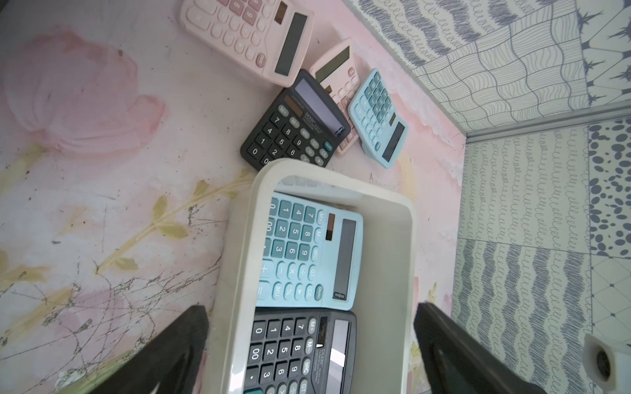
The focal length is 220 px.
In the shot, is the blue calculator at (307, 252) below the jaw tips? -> No.
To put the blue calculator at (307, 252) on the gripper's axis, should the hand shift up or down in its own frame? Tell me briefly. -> Go down.
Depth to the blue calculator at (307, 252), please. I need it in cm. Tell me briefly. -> It's 27.1 cm away.
